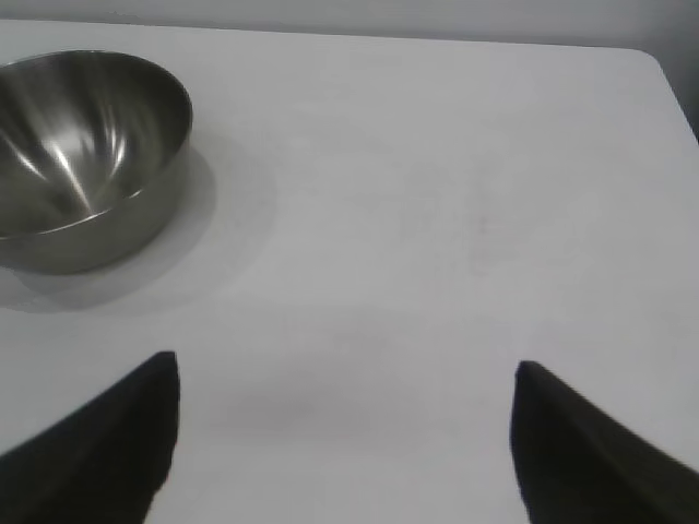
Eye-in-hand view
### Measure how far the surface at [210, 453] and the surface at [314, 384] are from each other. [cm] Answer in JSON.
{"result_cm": 7.3}

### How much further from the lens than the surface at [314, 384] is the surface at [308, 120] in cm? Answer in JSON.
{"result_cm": 18.8}

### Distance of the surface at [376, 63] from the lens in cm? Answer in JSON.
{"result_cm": 61.5}

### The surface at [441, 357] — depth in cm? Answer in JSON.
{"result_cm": 36.9}

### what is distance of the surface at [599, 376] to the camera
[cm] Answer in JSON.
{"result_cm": 36.0}

